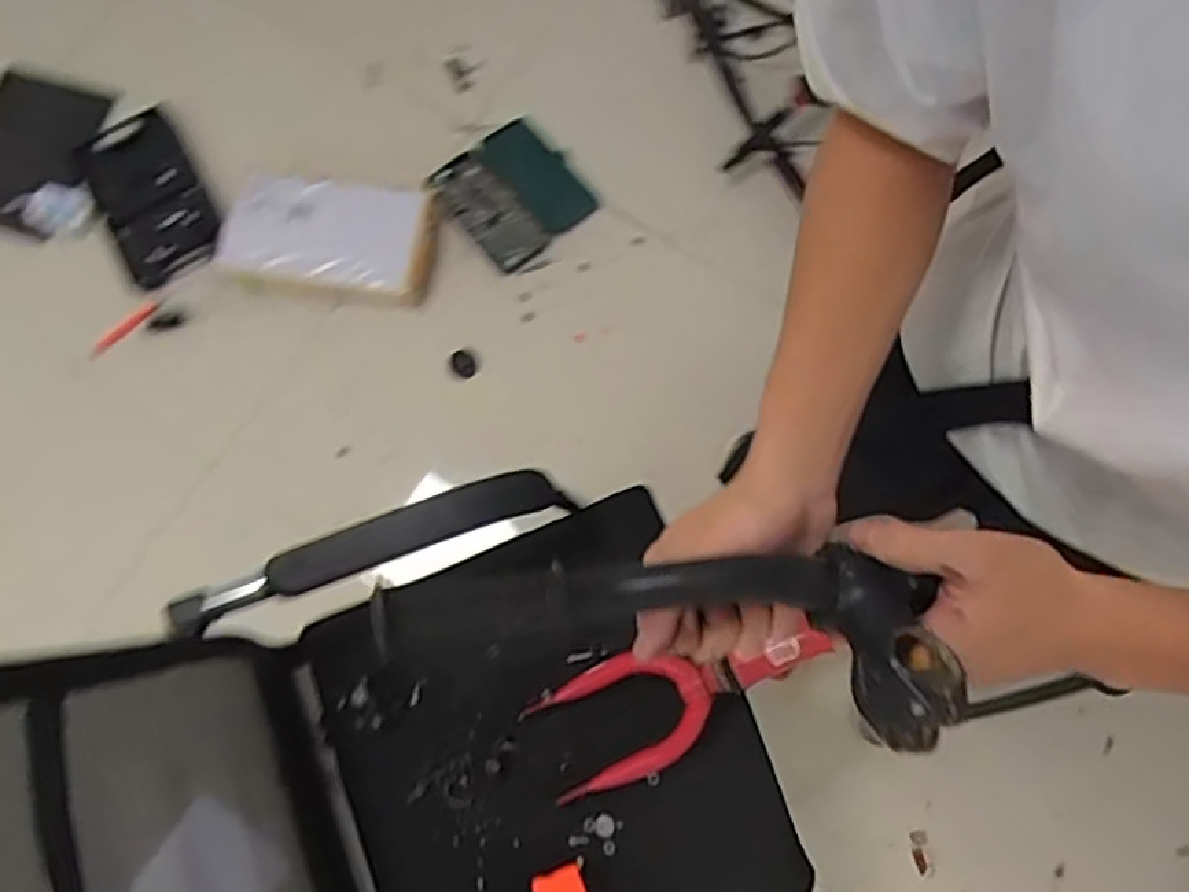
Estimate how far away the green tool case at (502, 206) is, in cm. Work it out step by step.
Endpoints: (463, 230), (562, 153)
Actual size ≈ 23.8 cm
Apparent size = √((562 - 463)² + (230 - 153)²) = 125 px
Focal length ≈ 850 px
Distance = focal length × actual size / apparent size = 850 × 23.8 / 125 = 161.8 cm
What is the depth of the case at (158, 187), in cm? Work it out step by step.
Endpoints: (114, 125), (186, 269)
Actual size ≈ 30.2 cm
Apparent size = √((186 - 114)² + (269 - 125)²) = 161 px
Distance = focal length × actual size / apparent size = 850 × 30.2 / 161 = 159.4 cm
